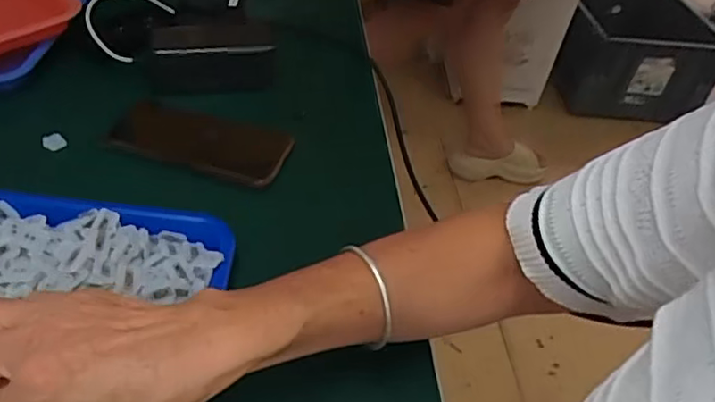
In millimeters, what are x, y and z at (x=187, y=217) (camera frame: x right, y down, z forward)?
(-130, 13, 436)

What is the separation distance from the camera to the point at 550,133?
6.393ft

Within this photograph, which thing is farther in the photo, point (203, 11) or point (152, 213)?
point (203, 11)

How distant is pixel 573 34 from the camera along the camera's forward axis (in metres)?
1.768

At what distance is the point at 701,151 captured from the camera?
0.274 meters

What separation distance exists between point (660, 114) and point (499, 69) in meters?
0.569

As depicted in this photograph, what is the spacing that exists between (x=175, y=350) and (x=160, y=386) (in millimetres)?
18

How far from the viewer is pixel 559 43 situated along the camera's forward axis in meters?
1.770

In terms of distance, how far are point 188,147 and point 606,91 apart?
1628mm

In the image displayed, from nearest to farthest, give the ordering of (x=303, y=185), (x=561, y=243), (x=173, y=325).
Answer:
(x=173, y=325) < (x=561, y=243) < (x=303, y=185)

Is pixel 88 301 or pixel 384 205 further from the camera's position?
pixel 384 205

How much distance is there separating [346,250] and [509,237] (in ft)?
0.324

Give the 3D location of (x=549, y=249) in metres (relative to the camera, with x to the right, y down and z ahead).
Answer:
(0.102, 0.026, 0.347)

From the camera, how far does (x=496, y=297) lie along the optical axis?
38.5cm

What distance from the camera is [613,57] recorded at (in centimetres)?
182.3

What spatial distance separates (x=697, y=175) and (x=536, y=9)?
1.479m

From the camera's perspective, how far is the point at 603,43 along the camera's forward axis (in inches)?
70.79

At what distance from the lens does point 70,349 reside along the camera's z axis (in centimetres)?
27.3

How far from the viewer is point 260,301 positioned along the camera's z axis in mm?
322

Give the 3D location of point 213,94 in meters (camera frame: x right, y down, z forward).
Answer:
(-0.151, -0.111, 0.600)

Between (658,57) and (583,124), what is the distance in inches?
10.46

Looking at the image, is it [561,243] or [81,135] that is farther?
[81,135]

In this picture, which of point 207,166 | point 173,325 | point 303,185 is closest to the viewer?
point 173,325
